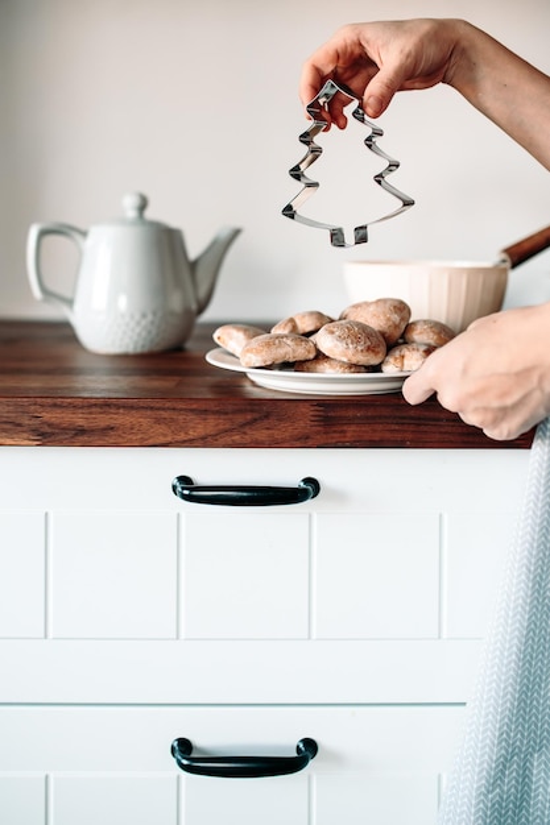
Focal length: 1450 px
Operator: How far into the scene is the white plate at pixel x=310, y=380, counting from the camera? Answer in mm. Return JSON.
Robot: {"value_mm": 1124}
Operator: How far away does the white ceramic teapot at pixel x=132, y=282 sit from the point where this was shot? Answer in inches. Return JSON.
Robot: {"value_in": 53.2}
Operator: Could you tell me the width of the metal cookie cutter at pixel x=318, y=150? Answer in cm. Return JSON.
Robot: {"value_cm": 8.9}
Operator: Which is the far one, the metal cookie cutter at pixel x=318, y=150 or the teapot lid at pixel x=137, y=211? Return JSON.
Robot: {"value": "teapot lid"}
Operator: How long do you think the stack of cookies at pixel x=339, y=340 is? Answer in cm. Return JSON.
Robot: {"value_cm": 18.7}
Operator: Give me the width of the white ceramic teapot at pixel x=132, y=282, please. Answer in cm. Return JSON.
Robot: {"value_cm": 17.4}
